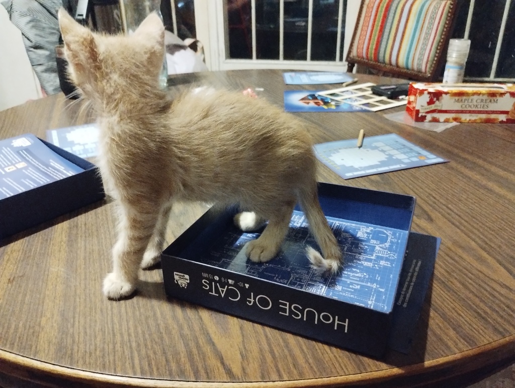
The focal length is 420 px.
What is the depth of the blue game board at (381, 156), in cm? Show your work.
Endpoints: (314, 145), (447, 161)
Actual span ≈ 20.1 cm
Span in the image = √((447 - 314)² + (161 - 145)²) = 134 px
Depth = focal length · actual span / span in the image = 420 · 20.1 / 134 = 63.0 cm
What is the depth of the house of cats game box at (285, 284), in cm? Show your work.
Endpoints: (163, 250), (417, 325)
Actual span ≈ 24.5 cm
Span in the image = √((417 - 163)² + (325 - 250)²) = 265 px
Depth = focal length · actual span / span in the image = 420 · 24.5 / 265 = 38.8 cm
